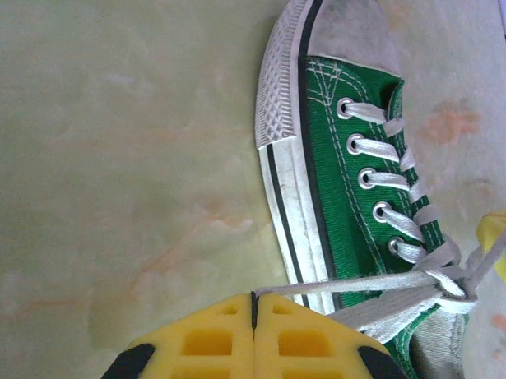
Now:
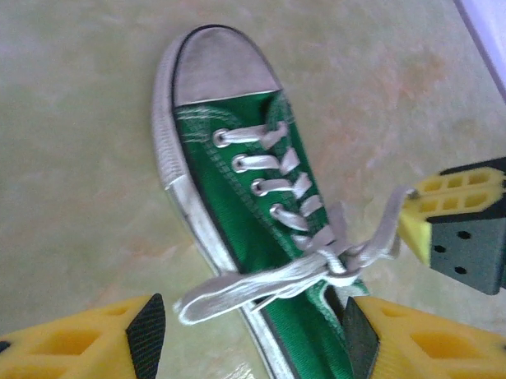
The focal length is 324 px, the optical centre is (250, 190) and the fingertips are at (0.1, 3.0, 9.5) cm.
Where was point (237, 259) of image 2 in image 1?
[329, 254]
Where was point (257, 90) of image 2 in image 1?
[390, 69]
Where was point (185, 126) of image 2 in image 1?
[313, 79]
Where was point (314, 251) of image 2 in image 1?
[422, 269]
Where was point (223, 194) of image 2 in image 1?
[331, 173]
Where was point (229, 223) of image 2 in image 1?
[331, 209]
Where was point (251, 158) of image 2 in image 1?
[369, 141]
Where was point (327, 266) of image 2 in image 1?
[439, 287]
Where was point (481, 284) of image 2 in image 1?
out of view
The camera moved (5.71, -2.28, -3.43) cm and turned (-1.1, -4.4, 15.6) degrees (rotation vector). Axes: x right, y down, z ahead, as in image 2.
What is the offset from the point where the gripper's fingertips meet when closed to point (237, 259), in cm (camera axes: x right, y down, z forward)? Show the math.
In image 1: (329, 254)
Lens distortion: small
Corrected for the turn = (329, 254) rotated by (1.1, 4.4, -15.6) degrees = (369, 222)
Shift in x = 369 - 237 = 132 px
Pixels from centre = 369 - 250 = 119 px
Depth = (focal length · move right - pixels from centre · move ahead) / shift = (324 · 5.71 - 119 · (-3.43)) / 132 = (1850.04 - (-408.17)) / 132 = 2258.21 / 132 = 17.1 cm
Right of the camera = (x - centre x) · depth / focal length = (237 - 250) · 17.1 / 324 = -0.7 cm
Down from the camera = (y - centre y) · depth / focal length = (259 - 190) · 17.1 / 324 = 3.6 cm
Offset = (right, down, depth) - fingertips = (-0.7, 3.6, 17.1) - (0.1, 3.0, 9.5) = (-0.8, 0.6, 7.6) cm
Between the fingers? no
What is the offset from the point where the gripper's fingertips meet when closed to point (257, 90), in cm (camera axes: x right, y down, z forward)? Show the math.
In image 1: (390, 69)
Lens distortion: small
Corrected for the turn = (390, 69) rotated by (1.1, 4.4, -15.6) degrees = (381, 20)
Shift in x = 381 - 257 = 124 px
Pixels from centre = 381 - 250 = 131 px
Depth = (focal length · move right - pixels from centre · move ahead) / shift = (324 · 5.71 - 131 · (-3.43)) / 124 = (1850.04 - (-449.33)) / 124 = 2299.37 / 124 = 18.5 cm
Right of the camera = (x - centre x) · depth / focal length = (257 - 250) · 18.5 / 324 = 0.4 cm
Down from the camera = (y - centre y) · depth / focal length = (90 - 190) · 18.5 / 324 = -5.7 cm
Offset = (right, down, depth) - fingertips = (0.4, -5.7, 18.5) - (0.1, 3.0, 9.5) = (0.3, -8.7, 9.0) cm
Between the fingers? no
